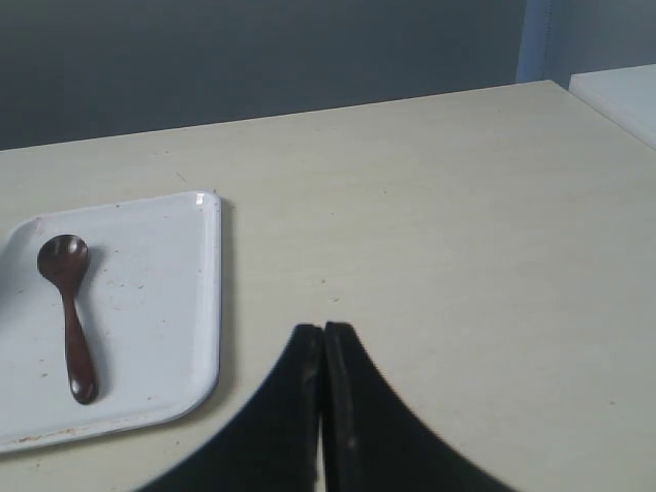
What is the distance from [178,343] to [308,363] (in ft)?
0.926

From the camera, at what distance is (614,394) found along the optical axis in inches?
11.75

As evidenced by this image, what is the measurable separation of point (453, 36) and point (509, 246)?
599mm

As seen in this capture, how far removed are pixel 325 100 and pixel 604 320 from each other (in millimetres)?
658

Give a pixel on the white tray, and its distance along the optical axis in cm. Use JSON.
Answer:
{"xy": [195, 338], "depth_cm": 35.7}

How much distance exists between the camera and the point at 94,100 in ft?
2.652

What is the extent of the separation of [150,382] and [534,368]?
0.789ft

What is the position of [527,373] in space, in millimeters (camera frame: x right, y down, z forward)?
(121, 77, 314)

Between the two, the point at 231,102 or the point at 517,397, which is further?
the point at 231,102

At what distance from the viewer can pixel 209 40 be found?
0.789 meters

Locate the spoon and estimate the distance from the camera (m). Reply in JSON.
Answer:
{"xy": [67, 312], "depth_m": 0.380}

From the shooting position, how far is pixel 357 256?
0.414 metres

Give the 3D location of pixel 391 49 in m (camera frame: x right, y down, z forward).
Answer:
(0.108, -0.338, 0.864)

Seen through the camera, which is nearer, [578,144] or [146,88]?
[578,144]

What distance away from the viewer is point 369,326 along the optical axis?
1.163 feet

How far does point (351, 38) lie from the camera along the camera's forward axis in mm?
838

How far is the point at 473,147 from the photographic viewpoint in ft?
1.771

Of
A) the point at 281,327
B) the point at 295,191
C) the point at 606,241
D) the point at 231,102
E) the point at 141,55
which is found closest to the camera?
the point at 281,327

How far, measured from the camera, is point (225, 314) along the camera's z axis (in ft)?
1.231
